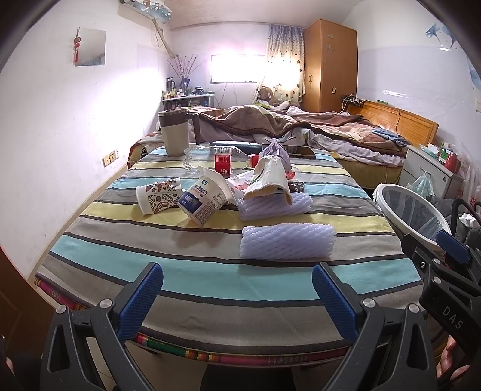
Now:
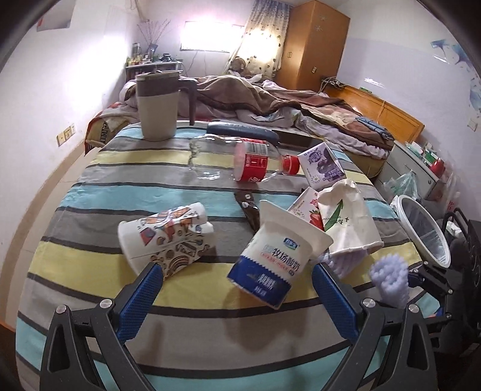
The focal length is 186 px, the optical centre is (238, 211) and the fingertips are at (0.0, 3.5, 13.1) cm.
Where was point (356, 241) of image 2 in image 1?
[258, 186]
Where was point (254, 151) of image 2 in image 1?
[221, 152]
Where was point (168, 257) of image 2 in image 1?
[157, 200]
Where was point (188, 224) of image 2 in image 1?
[169, 184]
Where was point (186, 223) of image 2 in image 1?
[168, 183]
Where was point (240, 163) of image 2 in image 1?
[215, 161]
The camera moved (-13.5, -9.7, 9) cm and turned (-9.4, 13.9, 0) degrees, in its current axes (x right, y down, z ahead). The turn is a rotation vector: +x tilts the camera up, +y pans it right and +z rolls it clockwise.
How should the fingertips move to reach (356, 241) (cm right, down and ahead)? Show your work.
Match in image 1: (258, 186)
Lens distortion: too large to triangulate
Depth ≈ 13.6 cm
Right of the camera ≈ 10.2 cm
Down from the camera ≈ 2.7 cm
Offset = (right, down, depth) - fingertips = (10.2, 2.7, 13.6) - (0.0, 3.5, 13.1) = (10.2, -0.8, 0.5) cm
If I closed now, would that point be between the fingertips? no
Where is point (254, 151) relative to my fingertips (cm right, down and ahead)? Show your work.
Match in image 1: (221, 152)
Lens distortion: small
Without the rotation = (221, 152) rotated by (9.4, -13.9, 0) degrees = (170, 112)
Parallax in x = 170 - 254 = -84 px
Pixels from centre = 170 - 238 = -68 px
Depth = (focal length × move right - pixels from centre × move ahead) / parallax = (186 × (-13.5) - (-68) × 9) / (-84) = (-2511 - (-612)) / (-84) = -1899 / (-84) = 22.6 cm
Right of the camera ≈ 2.0 cm
Down from the camera ≈ -7.6 cm
Offset = (right, down, depth) - fingertips = (2.0, -7.6, 22.6) - (0.0, 3.5, 13.1) = (2.0, -11.1, 9.5) cm
If I closed now, would that point be between the fingertips? no
